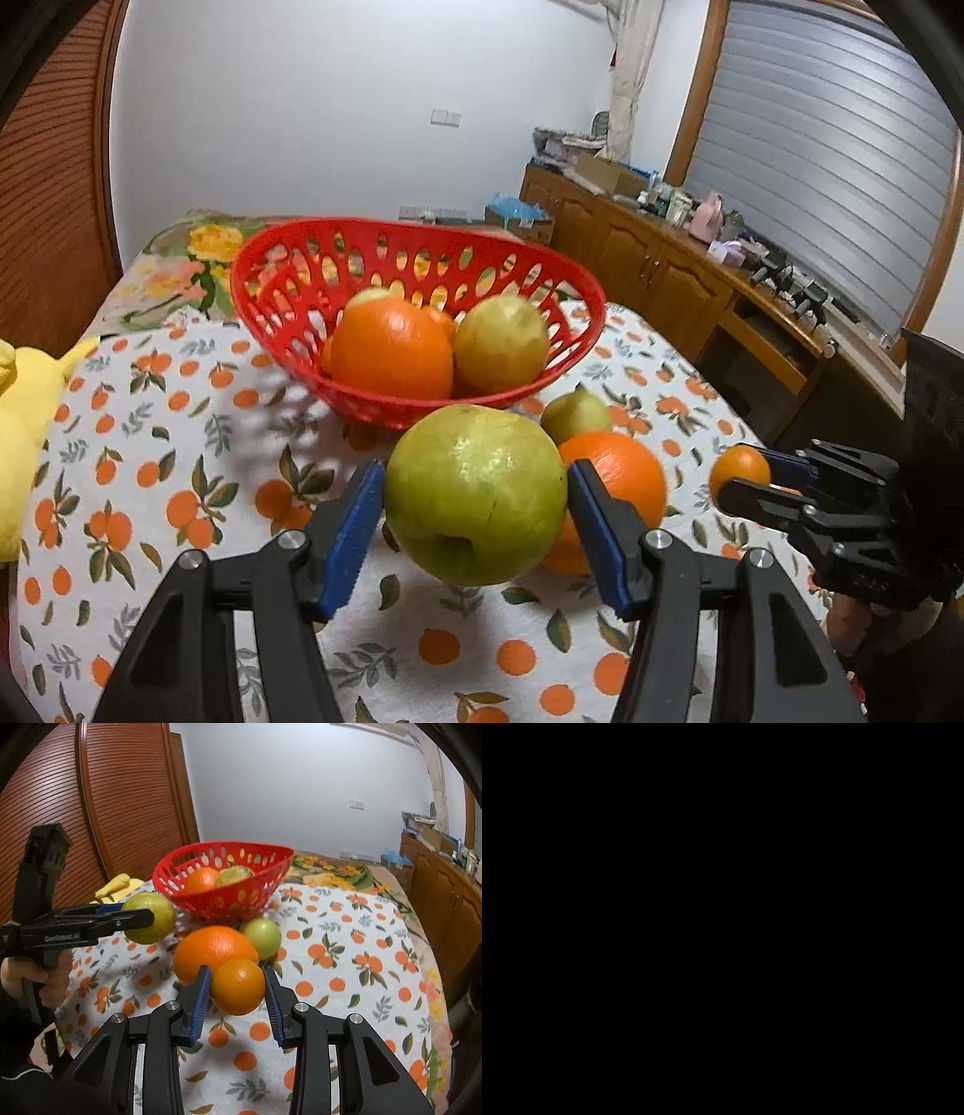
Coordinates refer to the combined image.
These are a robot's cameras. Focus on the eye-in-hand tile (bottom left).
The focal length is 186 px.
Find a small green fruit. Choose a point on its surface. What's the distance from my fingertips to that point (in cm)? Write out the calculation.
Where the fingertips would meet: at (237, 974), depth ≈ 12.9 cm
Small green fruit: at (262, 939), depth ≈ 20.9 cm
Ahead = object depth − fingertip depth = 20.9 − 12.9 = 8.0 cm
Right of the fingertips ≈ 2.9 cm
Down from the fingertips ≈ -1.8 cm
Total distance = √(ahead² + right² + down²) = √(8.0² + 2.9² + (-1.8)²) = 8.7 cm
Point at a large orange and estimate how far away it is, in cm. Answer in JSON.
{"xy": [212, 952], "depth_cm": 16.2}
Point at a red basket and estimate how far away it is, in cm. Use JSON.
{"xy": [223, 904], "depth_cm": 22.6}
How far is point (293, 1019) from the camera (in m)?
0.074
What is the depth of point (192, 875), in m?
0.296
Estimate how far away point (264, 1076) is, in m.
0.123
